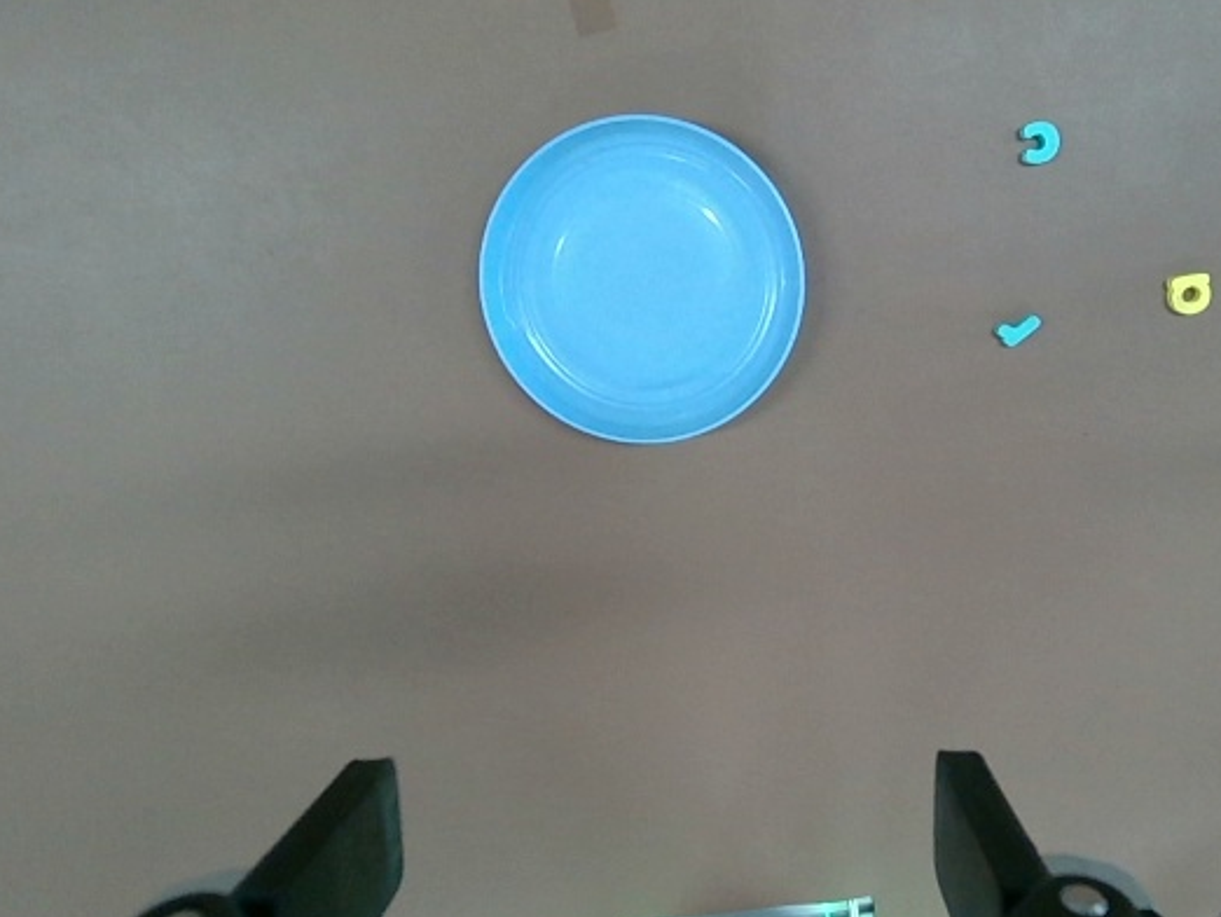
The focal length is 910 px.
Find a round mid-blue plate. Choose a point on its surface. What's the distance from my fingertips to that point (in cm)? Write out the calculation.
Where the fingertips would meet: pixel (673, 776), depth ≈ 16.4 cm
Round mid-blue plate: pixel (642, 270), depth ≈ 56.8 cm
Forward = object depth − fingertip depth = 56.8 − 16.4 = 40.4 cm
Right of the fingertips ≈ -4.5 cm
Down from the fingertips ≈ -16.4 cm
Distance = √(forward² + right² + down²) = √(40.4² + (-4.5)² + (-16.4)²) = 43.8 cm
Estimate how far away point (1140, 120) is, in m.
0.551
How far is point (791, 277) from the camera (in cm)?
55.5
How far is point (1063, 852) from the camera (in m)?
0.663
